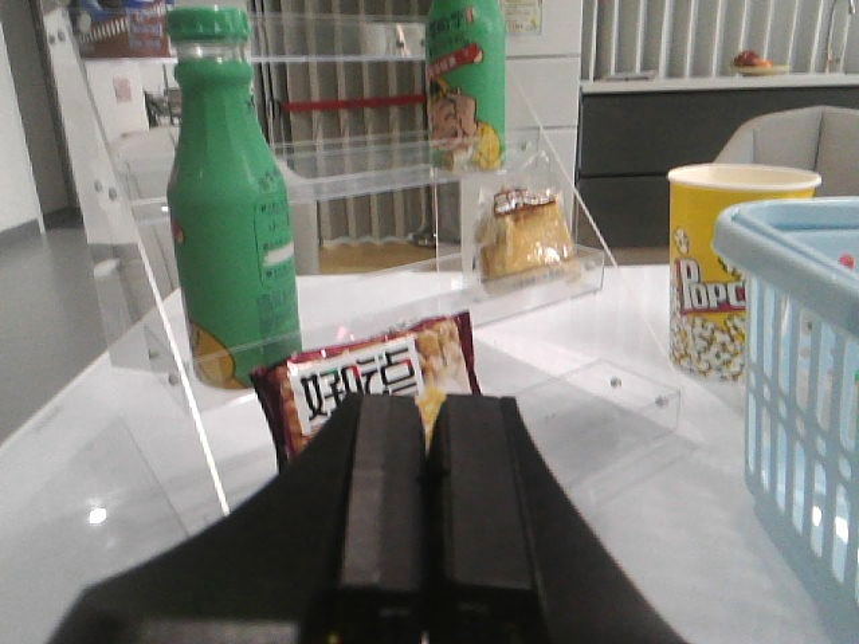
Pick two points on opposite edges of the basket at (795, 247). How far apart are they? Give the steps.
True size ≈ 21.2 cm
Edge pixels: (786, 200), (786, 557)
Size in the image = 557 - 200 = 357 px
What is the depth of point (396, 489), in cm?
8.8
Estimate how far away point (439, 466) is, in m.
0.095
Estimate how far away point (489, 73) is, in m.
0.516
